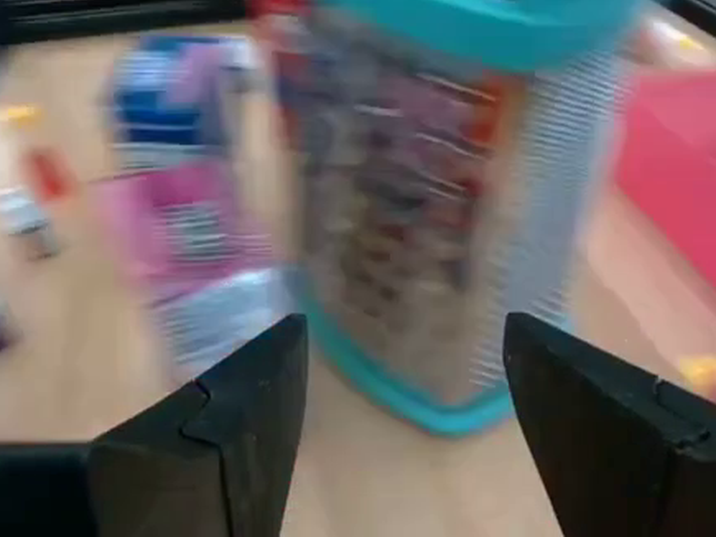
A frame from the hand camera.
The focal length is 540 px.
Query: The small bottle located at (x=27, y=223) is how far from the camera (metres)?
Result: 0.320
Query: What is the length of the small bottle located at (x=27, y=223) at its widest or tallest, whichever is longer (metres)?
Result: 0.048
